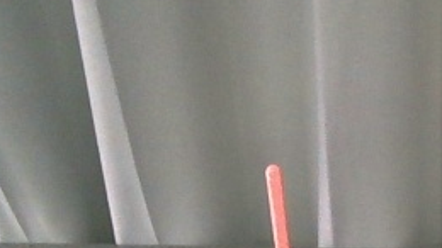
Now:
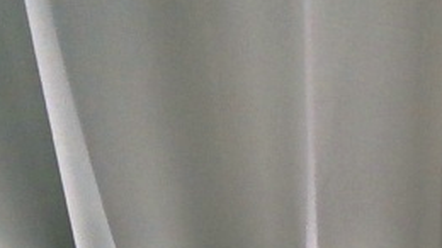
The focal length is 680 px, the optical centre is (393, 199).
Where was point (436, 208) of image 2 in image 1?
[436, 156]
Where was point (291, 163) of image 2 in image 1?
[303, 119]
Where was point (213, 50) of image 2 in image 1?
[231, 15]
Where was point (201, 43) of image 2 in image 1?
[221, 9]
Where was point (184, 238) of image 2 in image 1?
[207, 194]
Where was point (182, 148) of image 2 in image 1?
[205, 107]
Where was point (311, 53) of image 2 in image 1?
[319, 9]
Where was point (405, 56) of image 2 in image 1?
[402, 10]
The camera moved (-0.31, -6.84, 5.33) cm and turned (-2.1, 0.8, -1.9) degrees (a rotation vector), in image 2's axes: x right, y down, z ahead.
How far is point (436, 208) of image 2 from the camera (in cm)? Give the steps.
Match in image 1: (436, 156)
Lens distortion: small
Corrected for the turn = (436, 156) rotated by (2.1, -0.8, 1.9) degrees = (428, 132)
Parallax in y = 132 − 208 = -76 px
Pixels from centre = 132 − 199 = -67 px
Depth = (focal length × move down − pixels from centre × move ahead) / parallax = (680 × (-6.84) − (-67) × 5.33) / (-76) = (-4651.2 − (-357.11)) / (-76) = -4294.09 / (-76) = 56.5 cm
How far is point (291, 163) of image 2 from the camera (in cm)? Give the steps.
Match in image 1: (303, 119)
Lens distortion: small
Corrected for the turn = (303, 119) rotated by (2.1, -0.8, 1.9) degrees = (296, 90)
Parallax in y = 90 − 163 = -73 px
Pixels from centre = 90 − 199 = -109 px
Depth = (focal length × move down − pixels from centre × move ahead) / parallax = (680 × (-6.84) − (-109) × 5.33) / (-73) = (-4651.2 − (-580.97)) / (-73) = -4070.23 / (-73) = 55.8 cm
